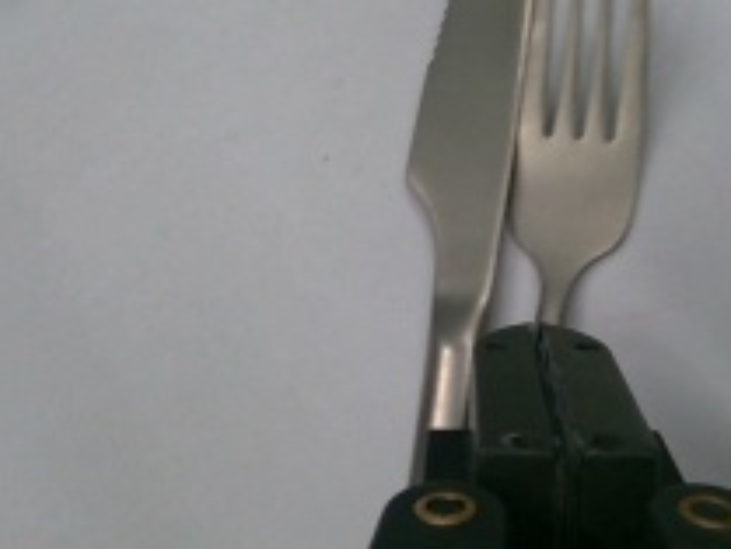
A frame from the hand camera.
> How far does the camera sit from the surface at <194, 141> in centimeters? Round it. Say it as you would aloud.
seventeen centimetres
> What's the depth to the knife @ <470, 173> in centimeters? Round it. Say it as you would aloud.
fifteen centimetres
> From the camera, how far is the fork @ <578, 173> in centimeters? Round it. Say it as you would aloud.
fourteen centimetres
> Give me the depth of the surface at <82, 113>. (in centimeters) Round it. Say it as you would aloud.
eighteen centimetres
